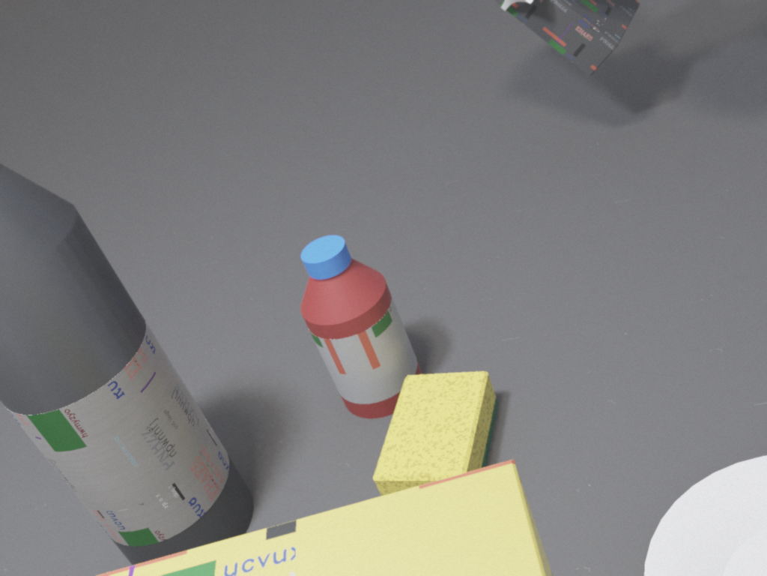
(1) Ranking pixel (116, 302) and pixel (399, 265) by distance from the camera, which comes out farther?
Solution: Pixel (399, 265)
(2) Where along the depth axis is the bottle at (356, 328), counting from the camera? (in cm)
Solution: Roughly 54.4cm
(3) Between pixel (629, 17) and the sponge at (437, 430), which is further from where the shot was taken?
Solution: Pixel (629, 17)
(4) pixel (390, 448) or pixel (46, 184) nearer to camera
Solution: Pixel (390, 448)
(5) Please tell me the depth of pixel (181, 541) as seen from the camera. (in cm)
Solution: Roughly 50.9cm
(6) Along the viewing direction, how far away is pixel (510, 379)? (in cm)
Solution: Roughly 57.8cm
